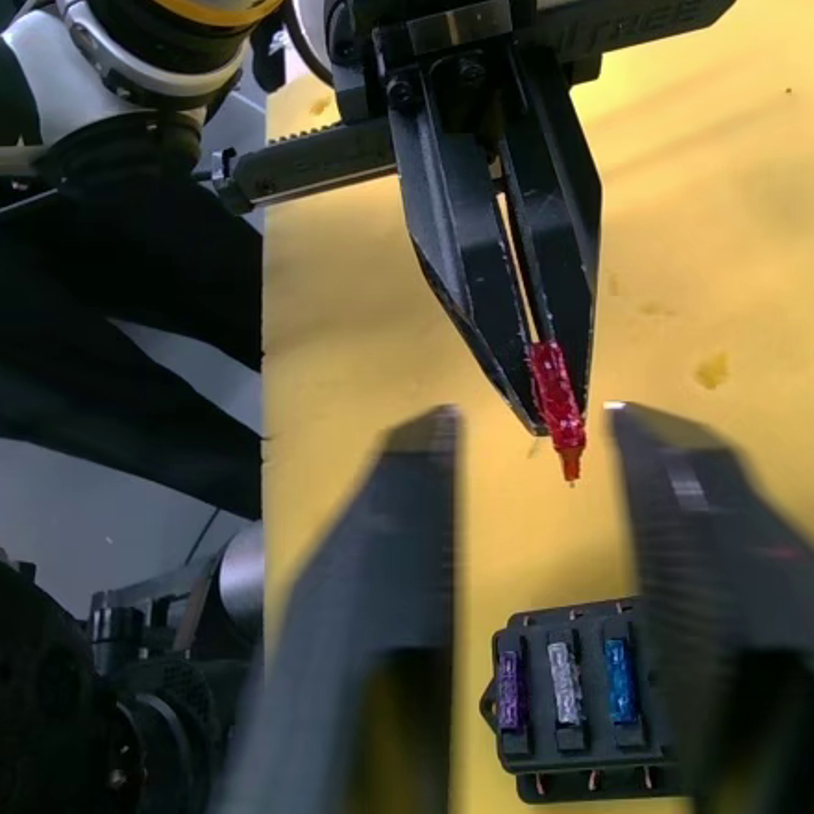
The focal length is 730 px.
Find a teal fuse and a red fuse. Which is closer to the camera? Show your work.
Teal fuse: pixel (622, 676), depth ≈ 17.4 cm
Red fuse: pixel (552, 380), depth ≈ 11.5 cm
Compare the depths: 11.5 < 17.4
Closer: red fuse
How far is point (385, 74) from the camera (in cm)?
15.1
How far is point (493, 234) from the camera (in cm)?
13.4
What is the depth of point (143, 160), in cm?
29.3
